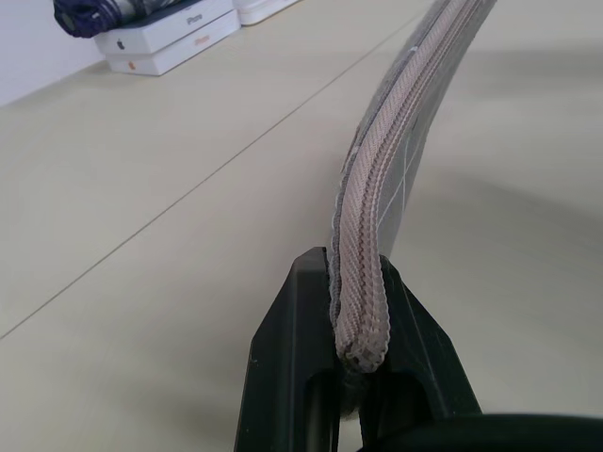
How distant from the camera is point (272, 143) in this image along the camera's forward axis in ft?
0.969

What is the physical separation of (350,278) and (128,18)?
0.525 metres

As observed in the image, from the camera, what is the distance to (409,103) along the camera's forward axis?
75 millimetres

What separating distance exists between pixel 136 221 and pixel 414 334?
237 mm

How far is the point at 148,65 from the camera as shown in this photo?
1.543ft

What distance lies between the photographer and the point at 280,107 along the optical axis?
33.5 cm

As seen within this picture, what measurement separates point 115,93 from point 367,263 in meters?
0.489

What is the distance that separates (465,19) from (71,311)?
0.745 feet

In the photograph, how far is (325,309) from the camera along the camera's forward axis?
6.5 centimetres

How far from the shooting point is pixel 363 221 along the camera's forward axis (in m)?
0.067

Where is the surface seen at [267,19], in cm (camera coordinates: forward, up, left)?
(59.3, 33.6, 5.4)

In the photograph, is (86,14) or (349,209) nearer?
(349,209)

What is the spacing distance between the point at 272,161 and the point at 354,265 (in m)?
0.222

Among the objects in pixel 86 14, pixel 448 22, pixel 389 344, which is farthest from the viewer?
pixel 86 14

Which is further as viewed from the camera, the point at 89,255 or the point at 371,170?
the point at 89,255

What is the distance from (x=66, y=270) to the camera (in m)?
0.231

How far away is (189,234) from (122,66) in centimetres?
37.8

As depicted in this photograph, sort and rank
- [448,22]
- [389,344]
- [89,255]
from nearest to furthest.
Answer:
[389,344] → [448,22] → [89,255]

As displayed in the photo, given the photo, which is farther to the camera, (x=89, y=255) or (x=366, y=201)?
(x=89, y=255)

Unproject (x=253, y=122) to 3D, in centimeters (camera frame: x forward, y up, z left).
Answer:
(32.4, 9.2, 4.1)

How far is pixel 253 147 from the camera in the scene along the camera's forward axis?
296 mm

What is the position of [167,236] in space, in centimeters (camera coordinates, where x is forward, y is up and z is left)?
(24.0, -0.6, 8.6)

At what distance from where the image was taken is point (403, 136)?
0.075m
